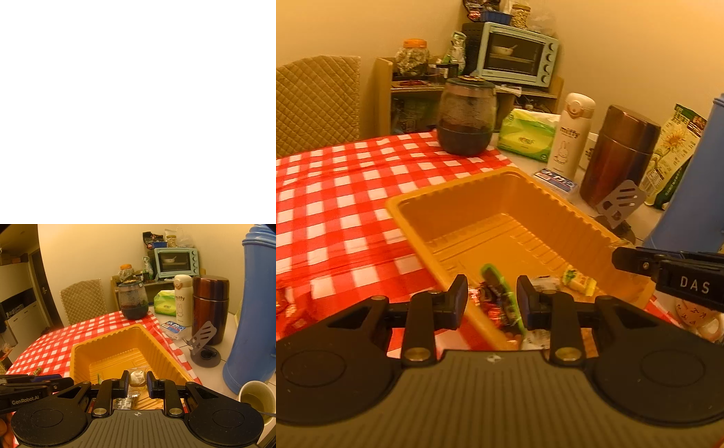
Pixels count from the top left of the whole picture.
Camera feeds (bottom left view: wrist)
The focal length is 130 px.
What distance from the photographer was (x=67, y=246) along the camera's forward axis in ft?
3.118

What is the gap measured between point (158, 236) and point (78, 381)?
5.003 ft

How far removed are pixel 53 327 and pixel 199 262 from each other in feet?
10.794

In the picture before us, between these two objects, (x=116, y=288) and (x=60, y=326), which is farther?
(x=60, y=326)

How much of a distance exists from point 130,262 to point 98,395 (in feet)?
4.690

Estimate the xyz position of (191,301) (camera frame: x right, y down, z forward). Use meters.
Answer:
(0.184, -0.142, 0.398)

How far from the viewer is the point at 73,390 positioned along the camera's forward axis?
0.255 ft

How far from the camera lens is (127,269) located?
1.090m

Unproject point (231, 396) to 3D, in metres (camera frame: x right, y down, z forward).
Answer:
(0.201, 0.115, 0.203)

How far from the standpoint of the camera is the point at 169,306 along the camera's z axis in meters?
0.534

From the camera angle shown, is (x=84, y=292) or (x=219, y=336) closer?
(x=219, y=336)

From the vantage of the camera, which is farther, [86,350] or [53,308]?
[53,308]

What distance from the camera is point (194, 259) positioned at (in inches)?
38.35

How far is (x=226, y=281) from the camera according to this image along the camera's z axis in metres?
0.243

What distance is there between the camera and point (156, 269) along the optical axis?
41.40 inches

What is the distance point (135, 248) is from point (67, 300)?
90.0 centimetres

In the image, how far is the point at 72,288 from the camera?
1.041 meters
